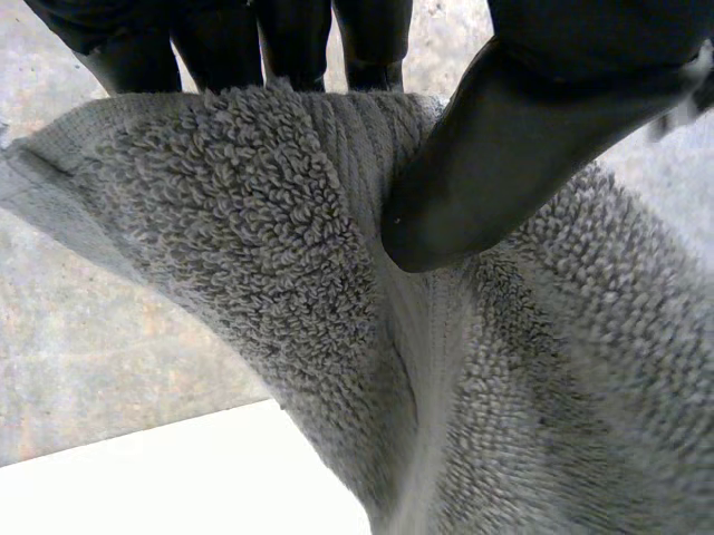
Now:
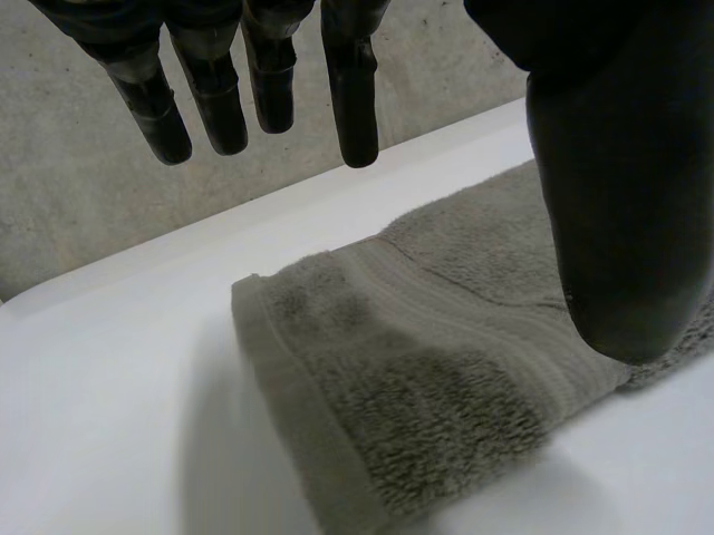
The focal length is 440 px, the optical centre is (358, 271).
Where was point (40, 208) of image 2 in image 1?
[19, 396]
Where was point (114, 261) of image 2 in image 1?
[73, 460]
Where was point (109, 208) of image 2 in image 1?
[87, 403]
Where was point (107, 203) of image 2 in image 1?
[87, 397]
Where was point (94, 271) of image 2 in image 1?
[49, 470]
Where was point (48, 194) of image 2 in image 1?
[32, 383]
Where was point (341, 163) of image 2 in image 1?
hidden
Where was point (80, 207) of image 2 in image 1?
[59, 399]
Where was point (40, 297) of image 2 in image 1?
out of view
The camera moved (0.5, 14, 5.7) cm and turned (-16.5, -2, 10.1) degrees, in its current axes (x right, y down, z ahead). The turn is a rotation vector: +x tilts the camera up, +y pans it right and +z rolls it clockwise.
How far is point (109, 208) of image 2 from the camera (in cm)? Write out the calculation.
Match in image 1: (87, 403)
Lens distortion: small
Without the rotation = (87, 403) rotated by (16.5, 2, -10.1) degrees = (136, 312)
Shift in y = 312 - 208 = 104 px
Pixels from centre = 312 - 271 = 41 px
Depth = (focal length · move down - pixels from centre · move ahead) / shift = (440 · 14 - 41 · 5.7) / 104 = (6160 - 233.7) / 104 = 5926.3 / 104 = 57.0 cm
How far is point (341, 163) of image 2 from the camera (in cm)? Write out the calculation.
Match in image 1: hidden, so can't triangulate
Depth ≈ 65.0 cm
